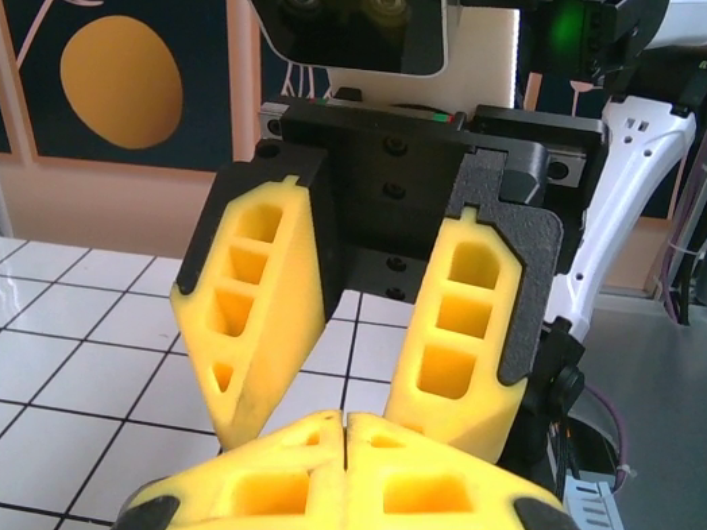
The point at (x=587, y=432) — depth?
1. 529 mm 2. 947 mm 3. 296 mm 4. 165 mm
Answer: 1
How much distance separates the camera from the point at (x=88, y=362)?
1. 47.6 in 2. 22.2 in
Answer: 2
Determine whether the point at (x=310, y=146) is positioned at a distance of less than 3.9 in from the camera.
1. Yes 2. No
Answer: 2
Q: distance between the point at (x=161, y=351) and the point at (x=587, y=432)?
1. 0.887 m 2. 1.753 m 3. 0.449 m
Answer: 3
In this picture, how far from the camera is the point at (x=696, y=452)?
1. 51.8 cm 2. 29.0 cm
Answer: 1
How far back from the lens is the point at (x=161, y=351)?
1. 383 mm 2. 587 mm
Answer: 2
